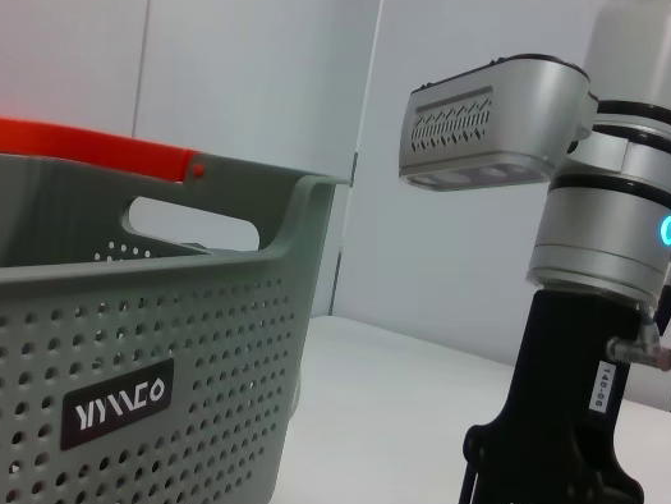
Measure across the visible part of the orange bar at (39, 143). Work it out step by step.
Physical size ~ 2.3 cm
Edges: (38, 156), (42, 123)
Size in the image = sqrt((42 - 38)**2 + (156 - 123)**2) = 33 px
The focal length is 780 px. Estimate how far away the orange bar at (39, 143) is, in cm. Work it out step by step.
Depth = focal length * physical size / size in the image = 780 * 2.3 / 33 = 54.4 cm
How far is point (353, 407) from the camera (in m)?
0.65
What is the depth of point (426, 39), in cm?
91.7
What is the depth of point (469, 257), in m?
0.91
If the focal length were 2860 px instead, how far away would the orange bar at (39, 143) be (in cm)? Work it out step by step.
Depth = focal length * physical size / size in the image = 2860 * 2.3 / 33 = 199.3 cm
